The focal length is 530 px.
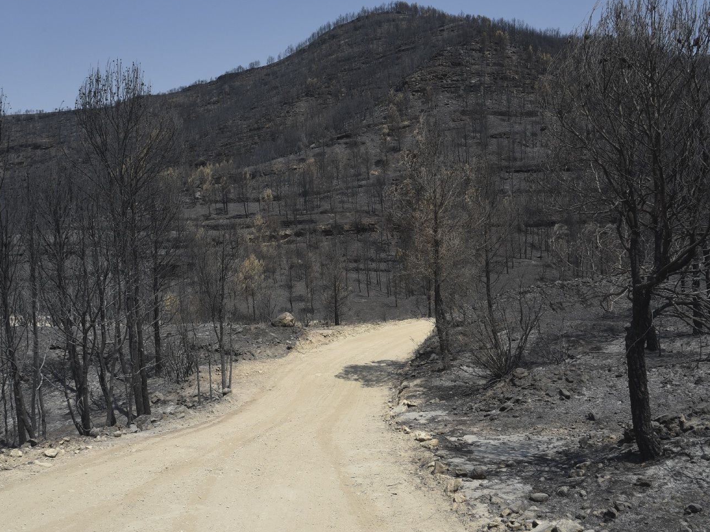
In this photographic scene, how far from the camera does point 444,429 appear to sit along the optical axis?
1145 centimetres

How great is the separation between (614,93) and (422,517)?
618 centimetres

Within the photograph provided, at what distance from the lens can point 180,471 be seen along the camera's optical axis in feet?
29.8

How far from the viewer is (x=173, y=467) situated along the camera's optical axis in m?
9.30

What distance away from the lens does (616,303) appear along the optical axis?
21133 mm

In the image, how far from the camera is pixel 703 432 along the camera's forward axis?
25.6 feet

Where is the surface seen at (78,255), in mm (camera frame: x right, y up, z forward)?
(-9156, 343, 17031)

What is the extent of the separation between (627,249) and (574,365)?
6646 millimetres

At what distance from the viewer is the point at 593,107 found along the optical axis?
758cm

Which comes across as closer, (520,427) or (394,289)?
(520,427)

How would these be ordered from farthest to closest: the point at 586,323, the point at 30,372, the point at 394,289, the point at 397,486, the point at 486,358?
1. the point at 394,289
2. the point at 30,372
3. the point at 586,323
4. the point at 486,358
5. the point at 397,486

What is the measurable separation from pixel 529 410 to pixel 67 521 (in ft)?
28.8

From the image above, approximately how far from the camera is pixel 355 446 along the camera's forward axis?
11.0 m

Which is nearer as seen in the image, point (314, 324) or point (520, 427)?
point (520, 427)

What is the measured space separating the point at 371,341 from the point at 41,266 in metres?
14.2

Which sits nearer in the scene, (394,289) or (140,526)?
(140,526)

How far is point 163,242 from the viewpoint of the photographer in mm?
19423

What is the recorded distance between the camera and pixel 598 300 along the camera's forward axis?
21974 mm

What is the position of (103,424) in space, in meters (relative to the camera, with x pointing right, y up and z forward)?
(-8.32, -5.27, 17.23)

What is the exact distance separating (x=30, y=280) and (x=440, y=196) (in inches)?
598

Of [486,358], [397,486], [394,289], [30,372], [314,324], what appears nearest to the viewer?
[397,486]

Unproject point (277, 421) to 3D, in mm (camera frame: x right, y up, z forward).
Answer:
(-1921, -3845, 13138)

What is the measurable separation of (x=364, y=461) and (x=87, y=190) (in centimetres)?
1241
